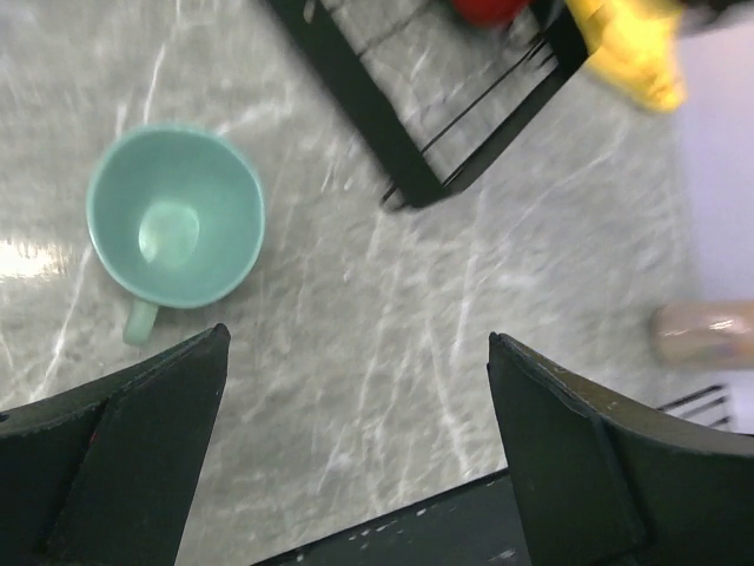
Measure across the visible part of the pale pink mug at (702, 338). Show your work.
True span ~ 8.4 cm
Opposite edges: (702, 302), (702, 369)
Apparent span = 369 - 302 = 67 px
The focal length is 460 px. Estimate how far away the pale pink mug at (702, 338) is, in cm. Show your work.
Depth = focal length * true span / apparent span = 460 * 8.4 / 67 = 57.7 cm
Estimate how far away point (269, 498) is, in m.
0.303
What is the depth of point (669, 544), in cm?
6.1
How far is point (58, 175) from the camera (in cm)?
25.8
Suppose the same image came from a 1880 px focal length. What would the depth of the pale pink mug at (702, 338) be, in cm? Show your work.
Depth = focal length * true span / apparent span = 1880 * 8.4 / 67 = 235.7 cm
